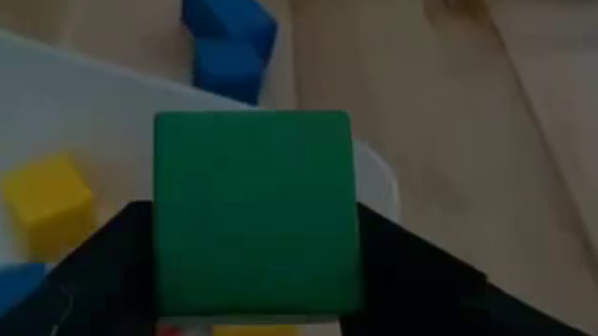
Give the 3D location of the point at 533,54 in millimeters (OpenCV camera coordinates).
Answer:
(146, -73, 425)

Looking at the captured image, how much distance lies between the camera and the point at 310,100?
35.6 centimetres

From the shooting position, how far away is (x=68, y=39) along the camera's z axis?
0.352m

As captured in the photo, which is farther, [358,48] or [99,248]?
[358,48]

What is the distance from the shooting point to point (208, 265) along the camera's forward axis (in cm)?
8.3

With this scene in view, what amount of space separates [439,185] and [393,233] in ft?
0.794

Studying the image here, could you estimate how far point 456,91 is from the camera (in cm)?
38.6

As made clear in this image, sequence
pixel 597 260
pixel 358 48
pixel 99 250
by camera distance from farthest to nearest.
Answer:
1. pixel 358 48
2. pixel 597 260
3. pixel 99 250

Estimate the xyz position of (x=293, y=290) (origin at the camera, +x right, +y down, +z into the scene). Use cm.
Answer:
(-0.1, 1.6, 8.5)

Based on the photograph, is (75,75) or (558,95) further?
(558,95)

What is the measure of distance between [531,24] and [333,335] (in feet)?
0.944

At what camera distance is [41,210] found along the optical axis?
231mm

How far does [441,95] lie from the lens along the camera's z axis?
38.1 cm

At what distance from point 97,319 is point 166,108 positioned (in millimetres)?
172

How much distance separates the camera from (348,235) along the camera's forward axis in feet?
0.288

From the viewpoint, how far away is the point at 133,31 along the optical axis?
367 mm

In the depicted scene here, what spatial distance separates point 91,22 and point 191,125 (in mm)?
313
